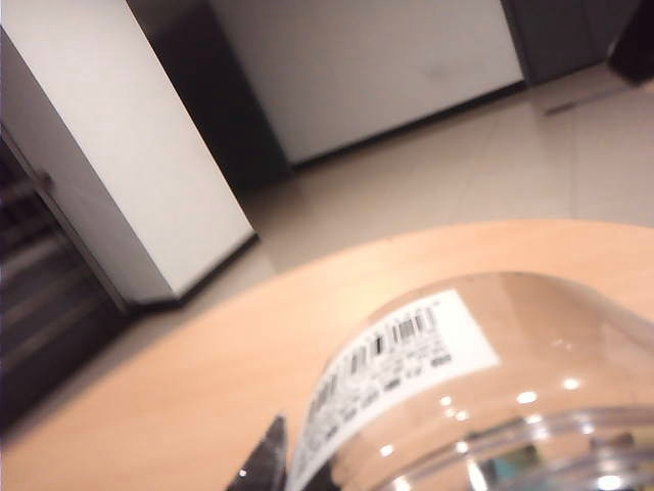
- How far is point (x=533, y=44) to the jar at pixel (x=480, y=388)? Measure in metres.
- 4.25 m
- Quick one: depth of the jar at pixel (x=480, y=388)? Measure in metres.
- 0.08 m
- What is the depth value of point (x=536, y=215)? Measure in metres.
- 2.09 m
